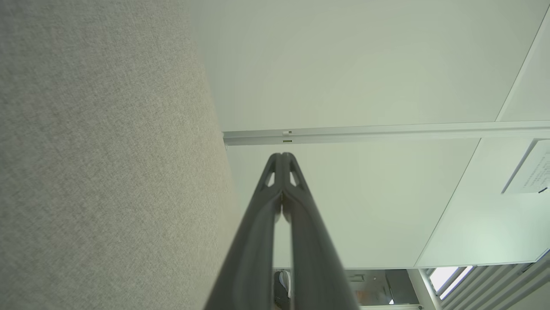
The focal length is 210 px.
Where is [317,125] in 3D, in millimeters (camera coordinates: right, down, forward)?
(140, -79, 703)

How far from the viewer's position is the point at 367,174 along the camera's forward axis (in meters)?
0.815

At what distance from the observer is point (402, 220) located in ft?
3.083

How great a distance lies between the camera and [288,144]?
76.1 cm

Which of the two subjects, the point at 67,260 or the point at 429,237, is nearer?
the point at 67,260

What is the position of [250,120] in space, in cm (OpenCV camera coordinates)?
(-8.4, -9.8, 71.3)

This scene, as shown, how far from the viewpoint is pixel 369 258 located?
1.110 meters

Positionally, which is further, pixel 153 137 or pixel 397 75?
pixel 397 75

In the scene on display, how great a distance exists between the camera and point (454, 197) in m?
0.886

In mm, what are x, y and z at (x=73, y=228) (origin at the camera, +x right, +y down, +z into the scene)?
(-128, 50, 127)

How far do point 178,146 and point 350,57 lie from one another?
52.8 cm

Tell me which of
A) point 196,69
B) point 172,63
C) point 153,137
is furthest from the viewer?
point 196,69

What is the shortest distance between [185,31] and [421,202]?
3.341 feet

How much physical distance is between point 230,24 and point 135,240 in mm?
555

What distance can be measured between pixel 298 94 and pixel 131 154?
539 millimetres

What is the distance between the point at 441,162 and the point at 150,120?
0.937 m

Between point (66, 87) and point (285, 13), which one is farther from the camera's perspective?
point (285, 13)

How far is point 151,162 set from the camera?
7.86 inches

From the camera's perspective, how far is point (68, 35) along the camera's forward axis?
0.125 metres

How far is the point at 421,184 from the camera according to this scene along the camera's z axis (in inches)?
32.44

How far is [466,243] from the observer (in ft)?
3.417

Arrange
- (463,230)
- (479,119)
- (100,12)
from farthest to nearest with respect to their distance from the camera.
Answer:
(463,230) → (479,119) → (100,12)

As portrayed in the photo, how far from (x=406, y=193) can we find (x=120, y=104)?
0.979 metres
